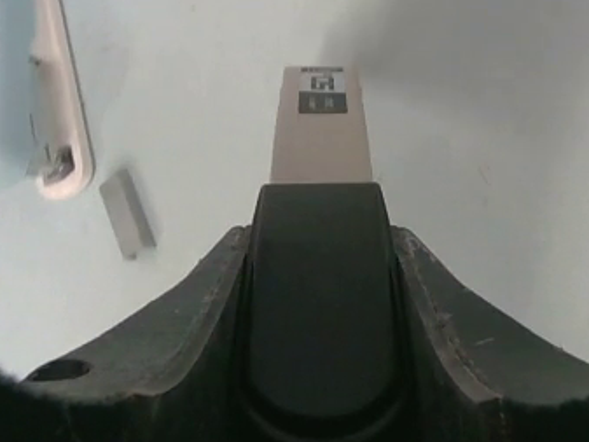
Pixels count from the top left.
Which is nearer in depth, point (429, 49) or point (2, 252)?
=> Point (429, 49).
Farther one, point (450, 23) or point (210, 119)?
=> Point (210, 119).
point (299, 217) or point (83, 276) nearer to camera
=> Point (299, 217).
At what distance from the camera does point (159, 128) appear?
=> ~30.0 cm.
